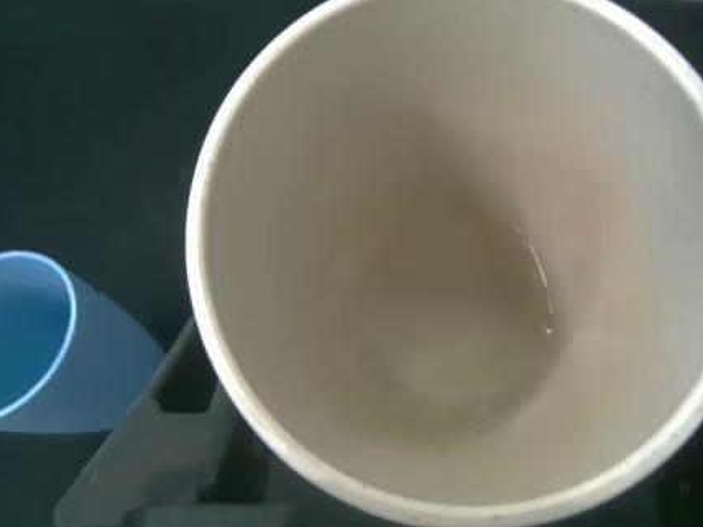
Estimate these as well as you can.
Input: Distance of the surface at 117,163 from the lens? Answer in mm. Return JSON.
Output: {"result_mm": 410}
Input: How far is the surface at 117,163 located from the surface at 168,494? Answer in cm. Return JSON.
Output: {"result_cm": 38}
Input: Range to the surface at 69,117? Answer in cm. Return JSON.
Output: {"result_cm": 44}
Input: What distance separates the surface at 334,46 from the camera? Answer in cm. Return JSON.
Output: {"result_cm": 9}
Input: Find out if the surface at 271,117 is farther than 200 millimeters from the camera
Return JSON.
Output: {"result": false}
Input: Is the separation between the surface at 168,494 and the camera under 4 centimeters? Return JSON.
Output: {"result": false}
